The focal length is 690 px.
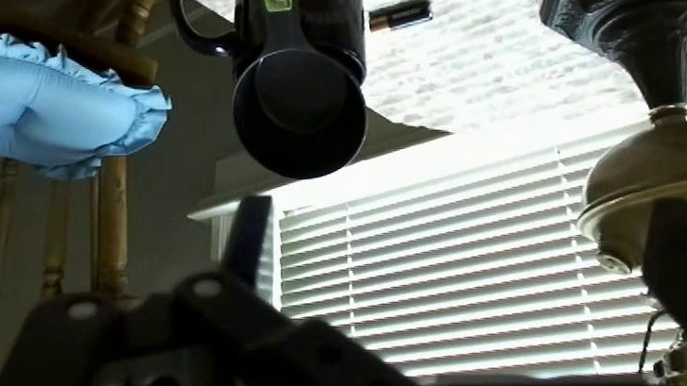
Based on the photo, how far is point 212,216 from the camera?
1.227 metres

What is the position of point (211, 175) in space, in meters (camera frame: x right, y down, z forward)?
(-0.243, -0.034, 1.267)

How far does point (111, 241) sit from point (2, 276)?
13.54 inches

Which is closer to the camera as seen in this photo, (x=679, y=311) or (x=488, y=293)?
(x=679, y=311)

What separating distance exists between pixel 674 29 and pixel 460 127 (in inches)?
11.76

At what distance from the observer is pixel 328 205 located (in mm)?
1150

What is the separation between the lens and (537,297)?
924 mm

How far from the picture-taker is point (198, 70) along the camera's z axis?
132.9 cm

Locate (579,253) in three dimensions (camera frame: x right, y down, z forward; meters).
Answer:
(0.303, 0.077, 0.907)

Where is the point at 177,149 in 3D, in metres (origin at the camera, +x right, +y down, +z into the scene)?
(-0.319, -0.084, 1.319)

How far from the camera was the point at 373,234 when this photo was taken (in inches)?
42.77

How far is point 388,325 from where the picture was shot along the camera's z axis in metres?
1.036

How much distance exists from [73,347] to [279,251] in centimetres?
108.6

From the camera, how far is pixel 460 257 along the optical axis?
0.996 metres

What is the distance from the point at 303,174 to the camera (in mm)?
441

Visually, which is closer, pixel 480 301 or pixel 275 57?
pixel 275 57

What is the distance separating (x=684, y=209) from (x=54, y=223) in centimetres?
119.3

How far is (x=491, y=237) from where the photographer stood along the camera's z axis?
3.197ft

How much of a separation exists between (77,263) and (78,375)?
1176 millimetres

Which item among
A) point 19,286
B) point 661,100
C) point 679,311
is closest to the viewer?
point 679,311

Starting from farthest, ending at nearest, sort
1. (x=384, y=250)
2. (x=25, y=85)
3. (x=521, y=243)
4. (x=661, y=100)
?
(x=384, y=250)
(x=521, y=243)
(x=25, y=85)
(x=661, y=100)

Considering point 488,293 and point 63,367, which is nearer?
point 63,367

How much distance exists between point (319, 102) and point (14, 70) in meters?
0.548
